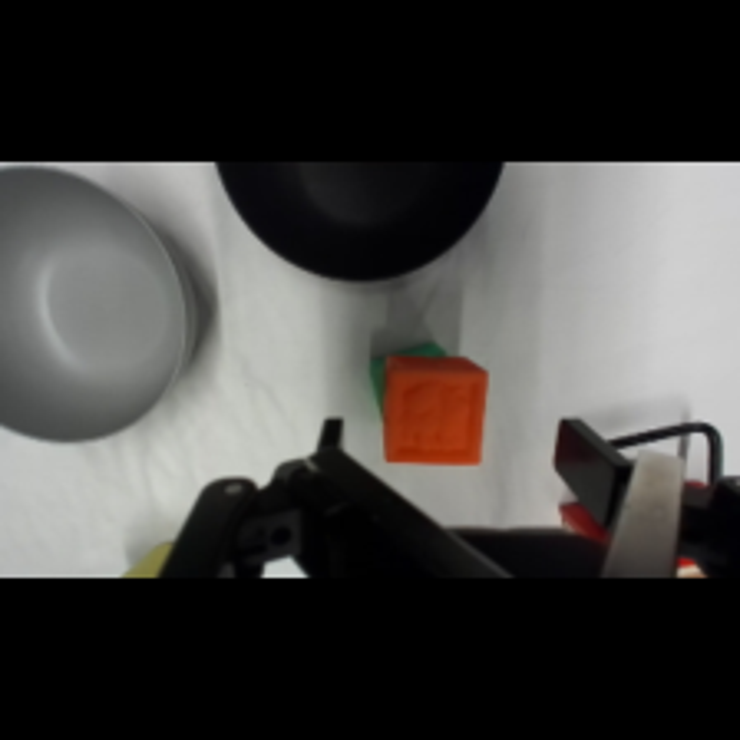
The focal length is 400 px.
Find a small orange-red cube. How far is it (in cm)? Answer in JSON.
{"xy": [434, 411], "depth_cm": 22.3}
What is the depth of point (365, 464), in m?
0.333
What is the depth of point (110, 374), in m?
0.317
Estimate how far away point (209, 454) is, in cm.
33.3
